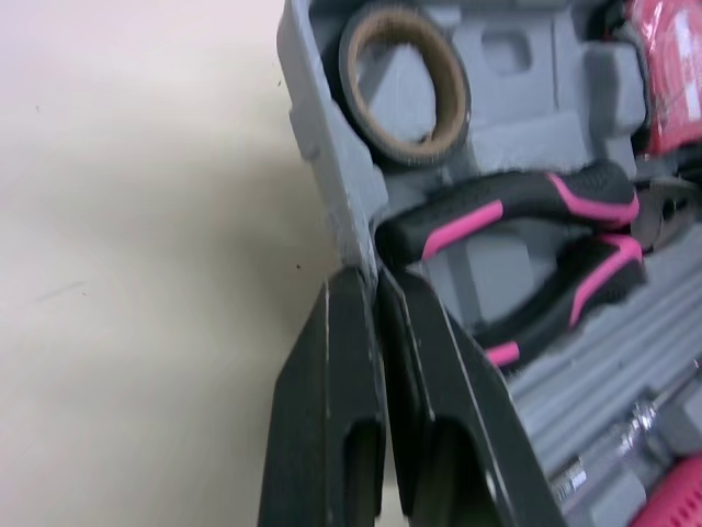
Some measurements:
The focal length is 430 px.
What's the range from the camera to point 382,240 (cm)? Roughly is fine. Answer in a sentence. Along the camera's viewing axis, point 382,240 is 10 centimetres out.
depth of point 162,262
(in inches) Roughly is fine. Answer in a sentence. From where the picture was taken, point 162,262 is about 5 inches away.
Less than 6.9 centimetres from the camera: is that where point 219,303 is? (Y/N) N.
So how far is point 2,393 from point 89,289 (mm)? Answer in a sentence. The actual distance between point 2,393 and point 89,289 is close to 31 millimetres.
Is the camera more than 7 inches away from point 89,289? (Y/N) N.
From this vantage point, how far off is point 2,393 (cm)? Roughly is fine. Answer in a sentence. Point 2,393 appears at a camera distance of 10 centimetres.
